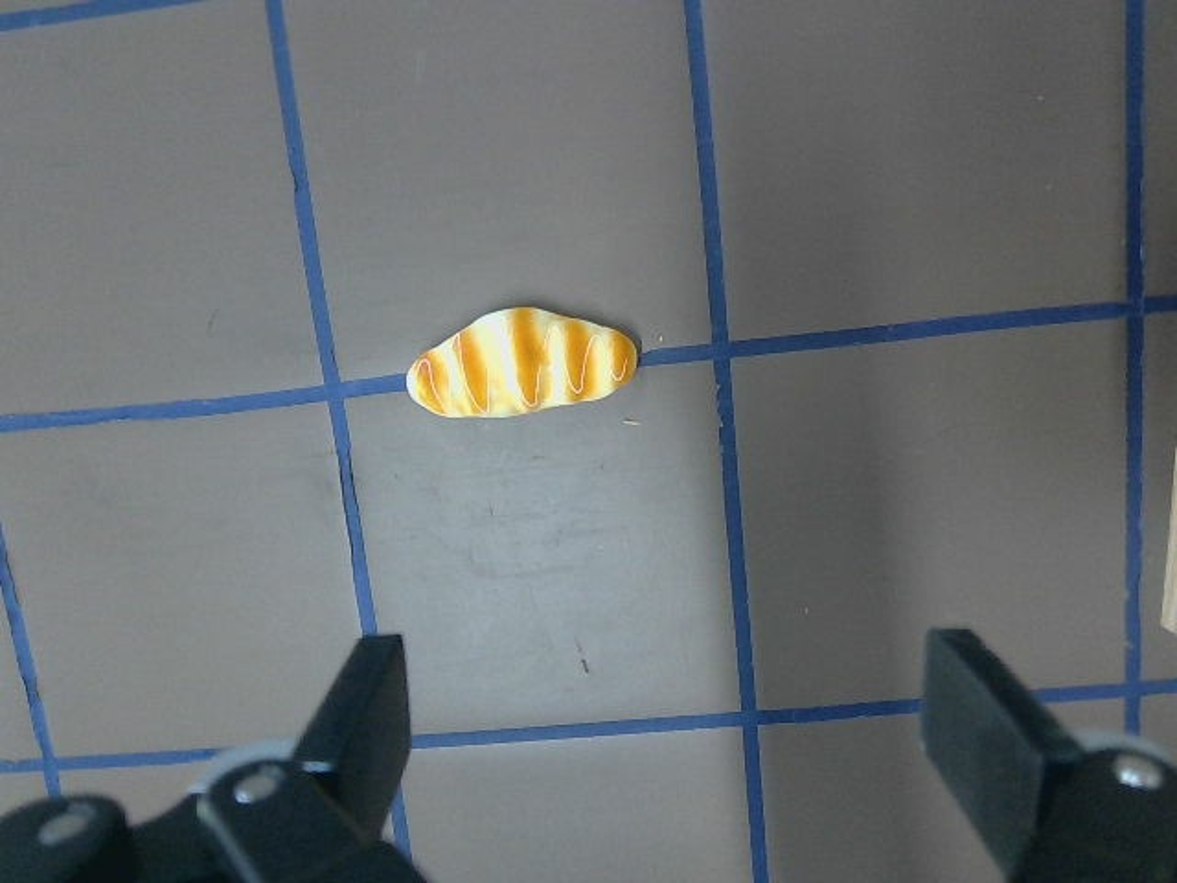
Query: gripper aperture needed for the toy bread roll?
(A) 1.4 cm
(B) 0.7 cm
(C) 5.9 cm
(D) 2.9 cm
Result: (C)
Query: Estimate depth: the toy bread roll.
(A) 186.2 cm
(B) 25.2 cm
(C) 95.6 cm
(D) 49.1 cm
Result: (D)
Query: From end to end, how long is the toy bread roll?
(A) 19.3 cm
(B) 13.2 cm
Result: (B)
